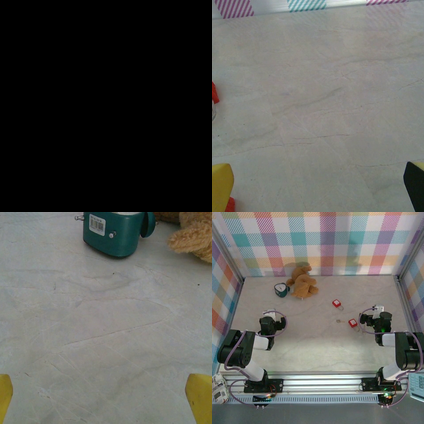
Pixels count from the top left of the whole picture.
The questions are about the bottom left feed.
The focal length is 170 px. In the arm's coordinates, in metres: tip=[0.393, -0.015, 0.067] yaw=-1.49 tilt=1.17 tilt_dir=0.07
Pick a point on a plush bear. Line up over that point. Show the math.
Plush bear: at (205, 239)
Spot straight below the gripper: (96, 407)
Error right in the image ~ 0.122 m
Error up in the image ~ 0.158 m
Image right, in the arm's axes = (cos(yaw), sin(yaw)) = (cos(-1.49), sin(-1.49)) = (0.081, -0.997)
Image up, in the arm's axes = (-sin(yaw), cos(yaw)) = (0.997, 0.081)
Move = error right * image right + error up * image up = 0.122 * (0.081, -0.997) + 0.158 * (0.997, 0.081) = (0.167, -0.109) m
Goal = tip + move = (0.393, -0.015) + (0.167, -0.109) = (0.560, -0.124) m
Length of the move = sqrt(0.167**2 + (-0.109)**2) = 0.199 m
Lined up before the move (within 0.02 m)? 0.199 >= 0.02, so no
